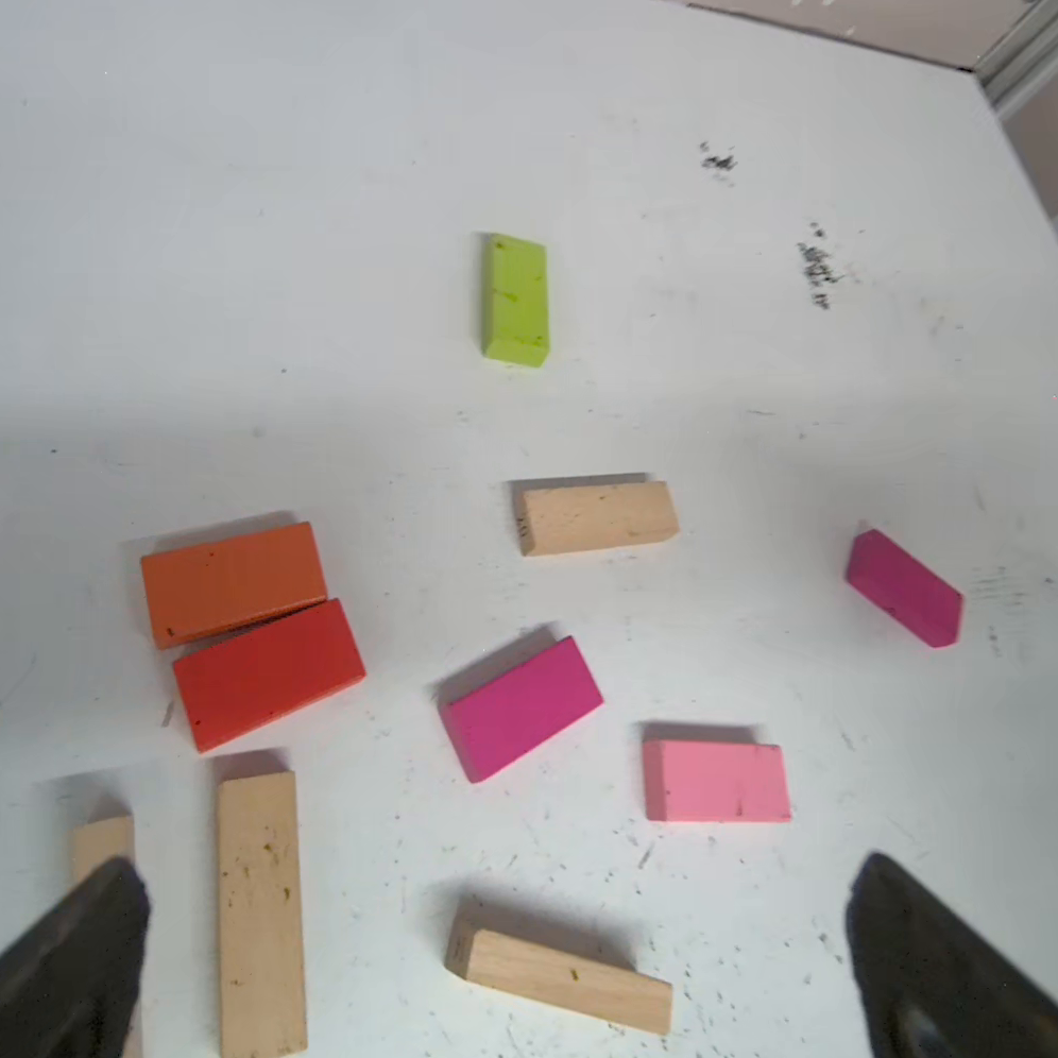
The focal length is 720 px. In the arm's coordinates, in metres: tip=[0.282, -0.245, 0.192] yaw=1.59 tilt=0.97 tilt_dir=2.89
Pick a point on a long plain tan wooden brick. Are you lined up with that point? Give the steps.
Long plain tan wooden brick: at (598, 516)
Where the gripper would land if lowered straight down: (301, 869)
Gap right in the image ≈ 0.113 m
Gap up in the image ≈ 0.132 m
Image right, in the arm's axes = (cos(yaw), sin(yaw)) = (cos(1.59), sin(1.59)) = (-0.019, 1.000)
Image up, in the arm's axes = (-sin(yaw), cos(yaw)) = (-1.000, -0.019)
Move = gap right · image right + gap up · image up = 0.113 · (-0.019, 1.000) + 0.132 · (-1.000, -0.019) = (-0.134, 0.110) m
Target = tip + move = (0.282, -0.245) + (-0.134, 0.110) = (0.148, -0.135) m
Length of the move = √((-0.134)² + 0.110²) = 0.173 m
Lined up (within 0.02 m)? 0.173 ≥ 0.02, so no
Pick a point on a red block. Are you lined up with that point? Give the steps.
Red block: at (258, 676)
Where the gripper would land if lowered straight down: (301, 869)
Gap right in the image ≈ -0.023 m
Gap up in the image ≈ 0.057 m
Image right, in the arm's axes = (cos(yaw), sin(yaw)) = (cos(1.59), sin(1.59)) = (-0.019, 1.000)
Image up, in the arm's axes = (-sin(yaw), cos(yaw)) = (-1.000, -0.019)
Move = gap right · image right + gap up · image up = -0.023 · (-0.019, 1.000) + 0.057 · (-1.000, -0.019) = (-0.057, -0.024) m
Target = tip + move = (0.282, -0.245) + (-0.057, -0.024) = (0.225, -0.269) m
Length of the move = √((-0.057)² + (-0.024)²) = 0.062 m
Lined up (within 0.02 m)? 0.062 ≥ 0.02, so no
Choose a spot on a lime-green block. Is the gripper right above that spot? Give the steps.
Lime-green block: at (513, 318)
Where the gripper would land if lowered straight down: (301, 869)
Gap right in the image ≈ 0.072 m
Gap up in the image ≈ 0.222 m
Image right, in the arm's axes = (cos(yaw), sin(yaw)) = (cos(1.59), sin(1.59)) = (-0.019, 1.000)
Image up, in the arm's axes = (-sin(yaw), cos(yaw)) = (-1.000, -0.019)
Move = gap right · image right + gap up · image up = 0.072 · (-0.019, 1.000) + 0.222 · (-1.000, -0.019) = (-0.223, 0.068) m
Target = tip + move = (0.282, -0.245) + (-0.223, 0.068) = (0.059, -0.177) m
Length of the move = √((-0.223)² + 0.068²) = 0.233 m
Lined up (within 0.02 m)? 0.233 ≥ 0.02, so no
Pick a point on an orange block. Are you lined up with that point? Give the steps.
Orange block: at (231, 583)
Where the gripper would land if lowered straight down: (301, 869)
Gap right in the image ≈ -0.036 m
Gap up in the image ≈ 0.087 m
Image right, in the arm's axes = (cos(yaw), sin(yaw)) = (cos(1.59), sin(1.59)) = (-0.019, 1.000)
Image up, in the arm's axes = (-sin(yaw), cos(yaw)) = (-1.000, -0.019)
Move = gap right · image right + gap up · image up = -0.036 · (-0.019, 1.000) + 0.087 · (-1.000, -0.019) = (-0.086, -0.038) m
Target = tip + move = (0.282, -0.245) + (-0.086, -0.038) = (0.196, -0.283) m
Length of the move = √((-0.086)² + (-0.038)²) = 0.094 m
Lined up (within 0.02 m)? 0.094 ≥ 0.02, so no
